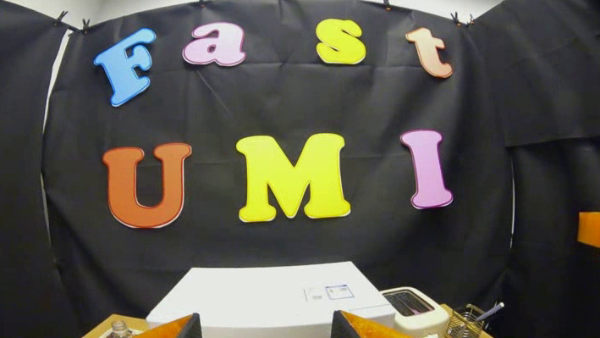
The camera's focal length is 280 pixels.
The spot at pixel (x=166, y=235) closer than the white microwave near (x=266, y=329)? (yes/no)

no

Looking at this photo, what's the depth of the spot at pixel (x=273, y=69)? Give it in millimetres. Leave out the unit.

846

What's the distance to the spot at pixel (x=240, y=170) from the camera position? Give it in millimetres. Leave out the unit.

785

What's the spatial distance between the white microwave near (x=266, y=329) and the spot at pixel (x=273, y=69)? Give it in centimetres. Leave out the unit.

82.9

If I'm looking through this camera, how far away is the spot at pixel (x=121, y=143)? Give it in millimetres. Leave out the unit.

726

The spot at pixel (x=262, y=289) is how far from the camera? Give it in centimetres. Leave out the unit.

43.0

